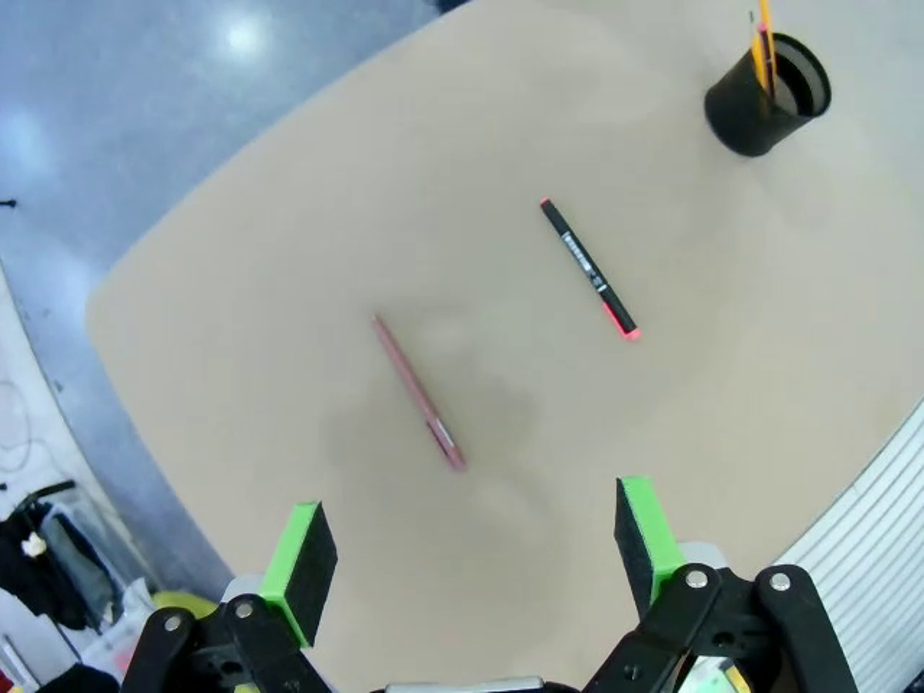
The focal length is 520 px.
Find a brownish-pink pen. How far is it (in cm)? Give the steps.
Location: (417, 391)
Edges: (374, 317), (461, 469)
Apparent size = sqrt((461 - 374)^2 + (469 - 317)^2) = 175 px
Physical size: about 14.1 cm
Depth = focal length * physical size / apparent size = 520 * 14.1 / 175 = 41.9 cm
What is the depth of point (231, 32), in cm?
136.7
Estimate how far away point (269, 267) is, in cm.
42.1
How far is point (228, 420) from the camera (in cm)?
42.2
